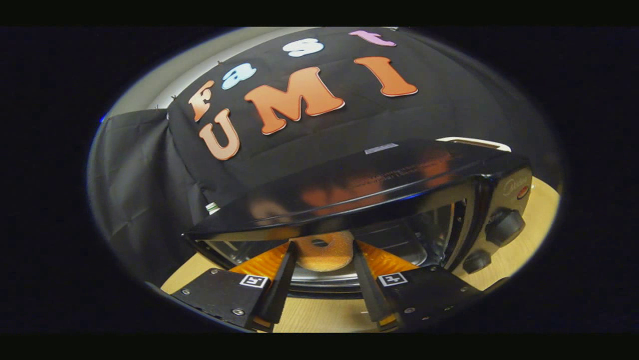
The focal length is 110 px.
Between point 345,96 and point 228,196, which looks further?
point 228,196

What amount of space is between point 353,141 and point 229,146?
0.791 meters

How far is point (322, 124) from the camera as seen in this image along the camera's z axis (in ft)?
1.761

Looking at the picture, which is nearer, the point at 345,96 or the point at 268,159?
the point at 345,96

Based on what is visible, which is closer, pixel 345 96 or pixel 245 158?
pixel 345 96

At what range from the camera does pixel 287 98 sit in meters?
0.489

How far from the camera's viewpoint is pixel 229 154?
57.9 cm

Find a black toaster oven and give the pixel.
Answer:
(379, 185)

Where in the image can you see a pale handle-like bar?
[475, 142]

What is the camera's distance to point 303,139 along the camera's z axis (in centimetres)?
57.8

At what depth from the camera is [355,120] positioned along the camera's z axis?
0.502 metres

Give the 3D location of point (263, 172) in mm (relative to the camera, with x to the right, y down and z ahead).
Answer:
(-293, -43, 649)

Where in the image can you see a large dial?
(504, 226)

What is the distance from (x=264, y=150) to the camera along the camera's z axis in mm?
609

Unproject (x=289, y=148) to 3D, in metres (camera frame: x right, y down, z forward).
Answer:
(-0.113, -0.179, 0.601)

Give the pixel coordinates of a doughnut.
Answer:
(324, 250)

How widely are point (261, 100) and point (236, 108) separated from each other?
19.3cm

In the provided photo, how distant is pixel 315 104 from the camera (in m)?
0.495

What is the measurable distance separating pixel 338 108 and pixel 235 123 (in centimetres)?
64.8

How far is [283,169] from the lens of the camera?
2.107 feet

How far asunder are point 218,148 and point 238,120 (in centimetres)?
23.6

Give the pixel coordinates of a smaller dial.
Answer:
[477, 261]

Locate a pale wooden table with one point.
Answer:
(534, 219)
